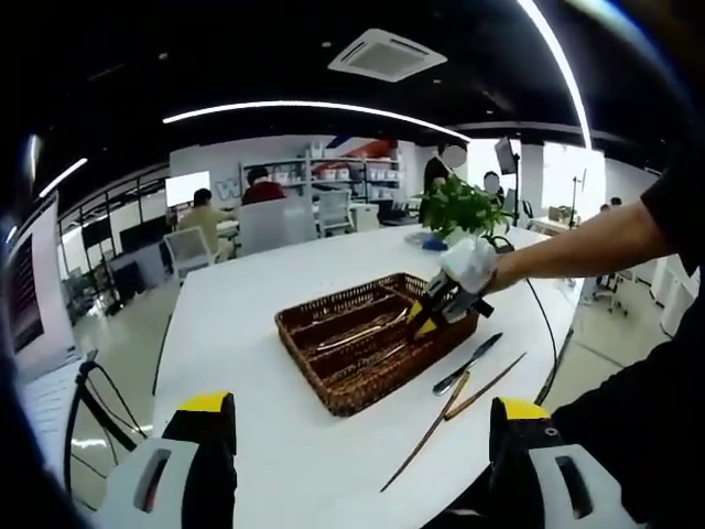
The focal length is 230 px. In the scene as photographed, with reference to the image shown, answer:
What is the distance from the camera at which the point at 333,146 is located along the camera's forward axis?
405.7 cm

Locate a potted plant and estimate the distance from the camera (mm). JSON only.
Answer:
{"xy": [463, 207], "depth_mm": 770}

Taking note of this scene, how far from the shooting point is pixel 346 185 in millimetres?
4420

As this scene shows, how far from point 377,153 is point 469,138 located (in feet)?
7.26

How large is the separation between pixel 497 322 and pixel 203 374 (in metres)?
0.62

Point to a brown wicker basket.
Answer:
[353, 380]

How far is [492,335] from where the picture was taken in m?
0.43

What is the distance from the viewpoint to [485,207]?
2.411ft

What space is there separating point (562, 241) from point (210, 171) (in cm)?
483.4

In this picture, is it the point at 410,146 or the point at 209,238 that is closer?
the point at 209,238

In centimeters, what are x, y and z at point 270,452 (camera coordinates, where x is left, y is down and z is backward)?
(12.1, 21.1, -22.2)

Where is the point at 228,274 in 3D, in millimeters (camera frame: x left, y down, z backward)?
(551, -44, -820)

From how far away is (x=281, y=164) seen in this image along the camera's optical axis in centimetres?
385.0

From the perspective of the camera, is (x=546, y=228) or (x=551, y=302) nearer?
(x=551, y=302)

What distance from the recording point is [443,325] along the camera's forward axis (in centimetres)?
42.2

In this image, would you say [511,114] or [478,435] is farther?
[511,114]

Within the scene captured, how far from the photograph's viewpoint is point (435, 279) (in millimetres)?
389

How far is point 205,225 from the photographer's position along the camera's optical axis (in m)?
1.69

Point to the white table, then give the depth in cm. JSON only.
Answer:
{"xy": [253, 331], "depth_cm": 47.3}

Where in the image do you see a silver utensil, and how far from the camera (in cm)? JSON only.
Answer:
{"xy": [467, 364], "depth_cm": 35.9}

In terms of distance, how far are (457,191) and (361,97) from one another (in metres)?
3.28
